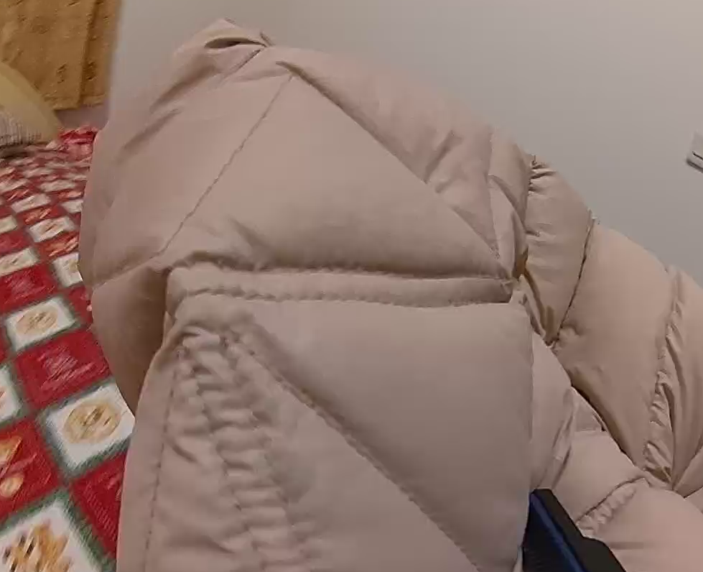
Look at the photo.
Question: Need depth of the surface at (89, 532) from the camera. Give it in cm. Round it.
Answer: ~22 centimetres.

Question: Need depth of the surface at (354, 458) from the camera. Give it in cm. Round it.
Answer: ~7 centimetres.

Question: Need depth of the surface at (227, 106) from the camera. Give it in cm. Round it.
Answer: ~11 centimetres.

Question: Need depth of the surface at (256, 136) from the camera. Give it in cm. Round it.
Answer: ~10 centimetres.

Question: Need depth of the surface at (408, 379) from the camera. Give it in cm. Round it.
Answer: ~7 centimetres.

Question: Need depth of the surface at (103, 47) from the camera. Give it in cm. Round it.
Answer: ~131 centimetres.

